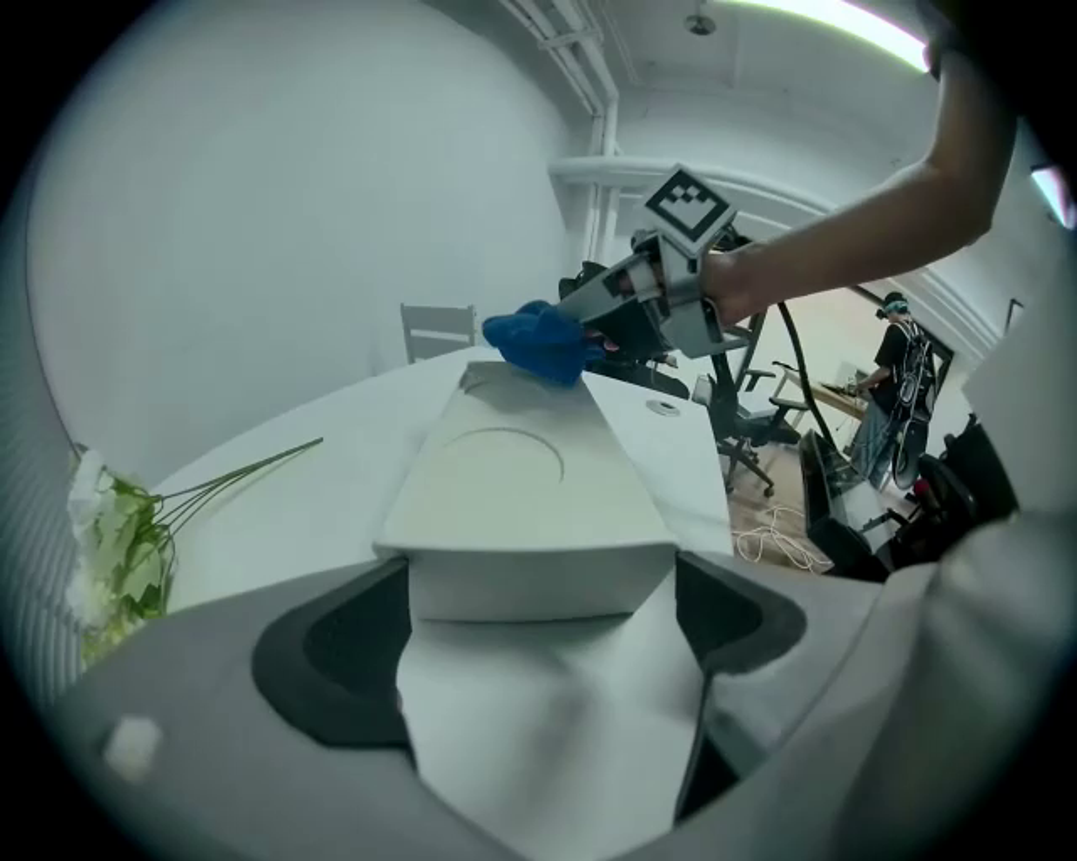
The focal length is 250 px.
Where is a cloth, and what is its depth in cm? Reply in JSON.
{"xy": [541, 342], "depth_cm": 23.1}
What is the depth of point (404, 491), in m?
0.120
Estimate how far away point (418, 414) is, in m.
0.344
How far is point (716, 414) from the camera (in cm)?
143.1
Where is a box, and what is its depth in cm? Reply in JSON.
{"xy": [529, 490], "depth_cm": 13.1}
